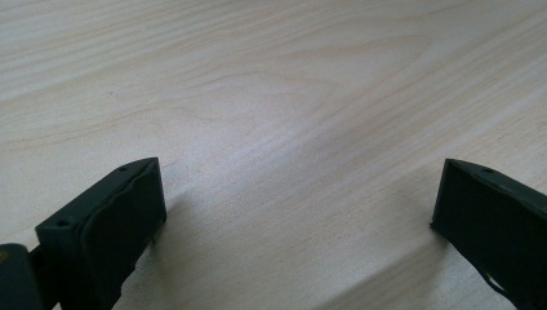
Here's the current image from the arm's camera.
quick check: the point at (390, 60) or the point at (409, 261) closer to cam?
=> The point at (409, 261).
am i right that the point at (103, 111) is further from camera than the point at (228, 20)
=> No.
How far back from the lens is the point at (392, 194)? In mm, please.
=> 101 mm.
Where along the depth axis is the point at (471, 18), counting from the camera? In mm, please.
=> 142 mm.
How much distance lies between the point at (228, 20) and the point at (103, 111), point to point? In mm, please.
=> 75 mm.
